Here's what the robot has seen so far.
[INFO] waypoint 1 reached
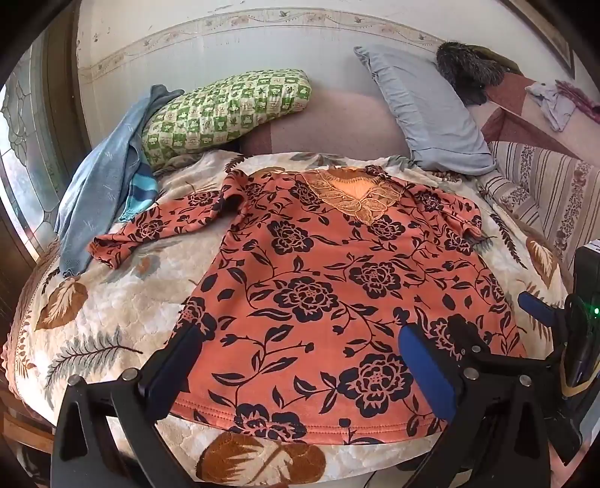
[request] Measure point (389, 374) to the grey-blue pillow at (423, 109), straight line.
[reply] 28 inches
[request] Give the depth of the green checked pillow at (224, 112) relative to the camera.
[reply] 20 inches
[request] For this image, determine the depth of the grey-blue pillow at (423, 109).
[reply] 21 inches
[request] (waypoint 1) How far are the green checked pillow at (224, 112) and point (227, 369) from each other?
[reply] 23 inches
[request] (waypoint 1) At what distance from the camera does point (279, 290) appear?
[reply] 11 inches
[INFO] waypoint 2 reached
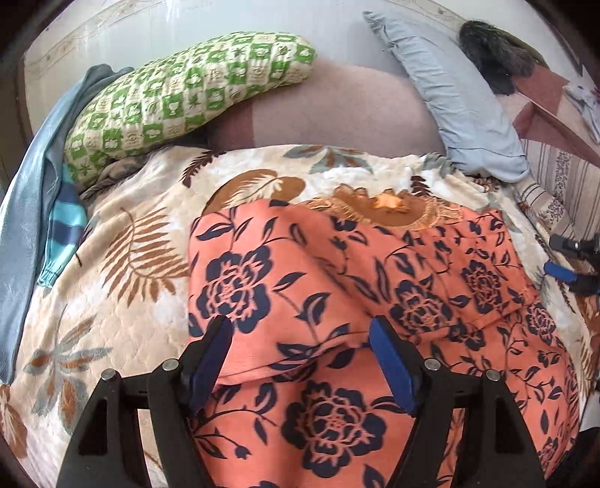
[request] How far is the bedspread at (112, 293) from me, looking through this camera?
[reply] 7 inches
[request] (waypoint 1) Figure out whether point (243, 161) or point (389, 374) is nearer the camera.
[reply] point (389, 374)
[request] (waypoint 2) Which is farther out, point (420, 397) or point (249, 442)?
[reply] point (249, 442)
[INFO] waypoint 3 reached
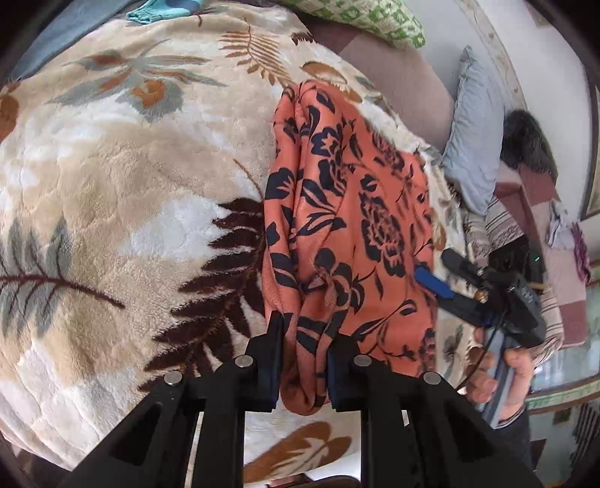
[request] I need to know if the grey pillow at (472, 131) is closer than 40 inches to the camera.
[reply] yes
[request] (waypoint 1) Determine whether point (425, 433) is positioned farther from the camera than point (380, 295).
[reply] no
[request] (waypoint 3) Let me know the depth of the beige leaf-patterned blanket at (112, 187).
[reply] 4 inches
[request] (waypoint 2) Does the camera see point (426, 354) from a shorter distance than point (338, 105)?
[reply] yes
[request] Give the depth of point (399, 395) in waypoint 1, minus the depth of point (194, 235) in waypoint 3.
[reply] 3 inches
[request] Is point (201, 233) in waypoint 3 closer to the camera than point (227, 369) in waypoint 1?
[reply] yes
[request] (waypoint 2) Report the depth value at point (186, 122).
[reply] 12 inches
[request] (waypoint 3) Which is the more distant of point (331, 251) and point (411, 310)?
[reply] point (411, 310)
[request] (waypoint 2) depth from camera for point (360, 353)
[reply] 7 inches
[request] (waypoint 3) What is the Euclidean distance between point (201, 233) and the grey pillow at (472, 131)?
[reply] 31 inches
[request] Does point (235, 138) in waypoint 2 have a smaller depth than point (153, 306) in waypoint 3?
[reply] no
